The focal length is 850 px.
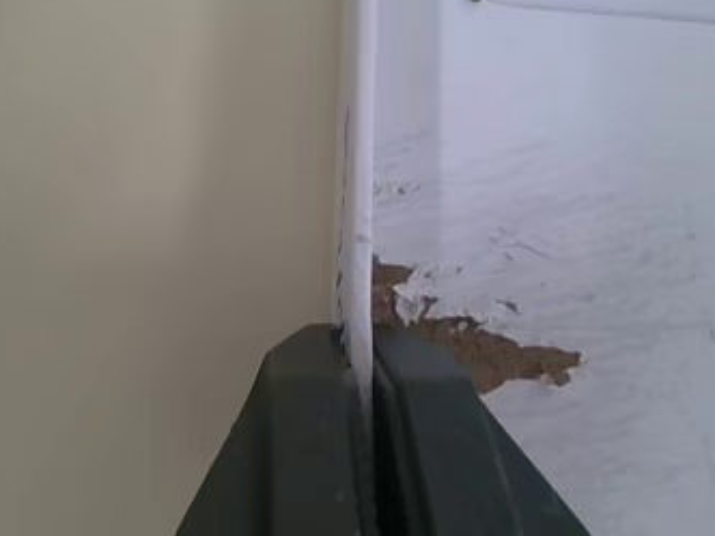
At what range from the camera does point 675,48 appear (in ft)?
0.405

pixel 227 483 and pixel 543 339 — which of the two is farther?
pixel 543 339

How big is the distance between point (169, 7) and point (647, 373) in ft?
0.267

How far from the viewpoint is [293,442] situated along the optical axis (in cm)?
6.9

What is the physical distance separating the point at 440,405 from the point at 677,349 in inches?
1.98

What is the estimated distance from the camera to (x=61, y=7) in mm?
117

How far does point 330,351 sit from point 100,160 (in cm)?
4.8

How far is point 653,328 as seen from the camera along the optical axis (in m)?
0.112

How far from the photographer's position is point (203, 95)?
11.7 centimetres

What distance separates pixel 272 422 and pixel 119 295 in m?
0.043

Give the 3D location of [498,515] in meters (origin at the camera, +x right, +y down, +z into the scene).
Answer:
(0.011, 0.019, 0.066)

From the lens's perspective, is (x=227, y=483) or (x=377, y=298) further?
(x=377, y=298)

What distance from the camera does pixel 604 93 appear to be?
0.120 metres

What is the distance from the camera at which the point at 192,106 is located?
0.381ft

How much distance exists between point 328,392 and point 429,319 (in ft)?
0.110

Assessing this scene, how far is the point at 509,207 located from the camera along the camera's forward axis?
0.371ft

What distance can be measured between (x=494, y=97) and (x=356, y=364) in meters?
0.050

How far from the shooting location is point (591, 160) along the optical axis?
0.117m

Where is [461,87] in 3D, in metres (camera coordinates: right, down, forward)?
(0.014, -0.024, 0.117)

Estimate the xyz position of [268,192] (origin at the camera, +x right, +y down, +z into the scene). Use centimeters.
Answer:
(-1.2, -1.0, 11.5)

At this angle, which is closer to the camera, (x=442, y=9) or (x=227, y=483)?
(x=227, y=483)
